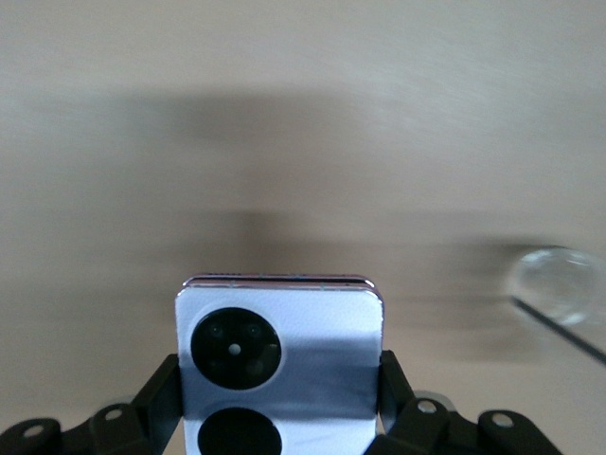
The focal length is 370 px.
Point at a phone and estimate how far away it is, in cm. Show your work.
Pixel: (280, 350)
Edge pixels: (180, 364), (379, 364)
Size in the image = 379 − 180 = 199 px
Actual size ≈ 7.4 cm
Depth = focal length × actual size ÷ size in the image = 370 × 7.4 ÷ 199 = 13.8 cm
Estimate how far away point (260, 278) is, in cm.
13.8
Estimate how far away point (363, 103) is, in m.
0.232
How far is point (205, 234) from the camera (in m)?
0.266
